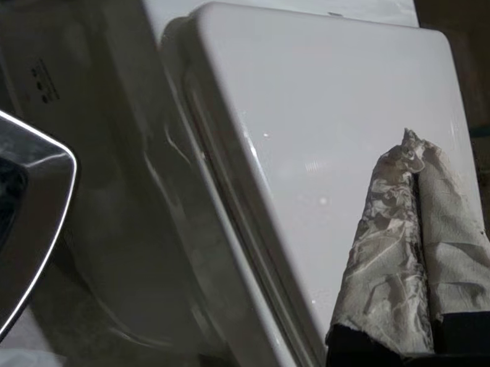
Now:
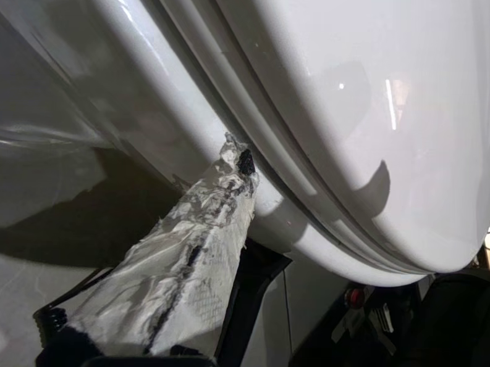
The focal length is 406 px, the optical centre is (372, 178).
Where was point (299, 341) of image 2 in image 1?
out of view
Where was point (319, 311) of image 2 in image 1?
out of view
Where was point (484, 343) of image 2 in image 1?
out of view
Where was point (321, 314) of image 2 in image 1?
out of view
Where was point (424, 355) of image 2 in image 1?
out of view
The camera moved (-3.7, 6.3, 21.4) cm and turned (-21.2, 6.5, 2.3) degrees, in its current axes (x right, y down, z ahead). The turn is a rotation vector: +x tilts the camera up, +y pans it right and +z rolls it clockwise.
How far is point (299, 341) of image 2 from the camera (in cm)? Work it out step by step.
Match in image 1: out of view, so can't triangulate
Estimated depth ≈ 48.3 cm
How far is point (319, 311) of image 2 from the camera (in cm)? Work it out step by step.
Match in image 1: out of view, so can't triangulate
Estimated depth ≈ 51.5 cm
